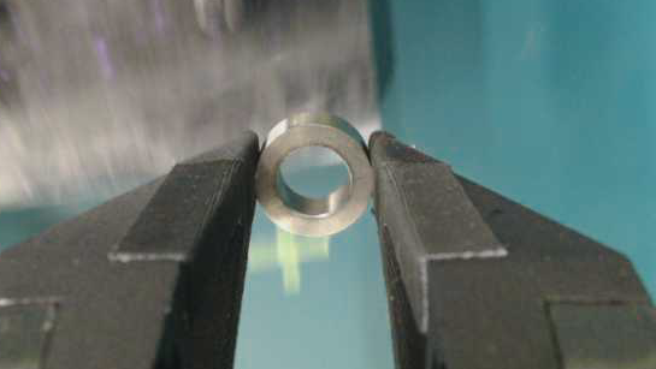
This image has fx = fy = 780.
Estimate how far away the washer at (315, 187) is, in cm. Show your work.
Physical size ≈ 2.5 cm
Edges: (315, 113), (315, 236)
Apparent size = 236 − 113 = 123 px
Distance from the camera = focal length × physical size ÷ apparent size = 780 × 2.5 ÷ 123 = 15.9 cm
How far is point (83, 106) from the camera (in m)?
0.21
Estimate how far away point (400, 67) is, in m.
0.24
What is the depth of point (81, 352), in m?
0.08
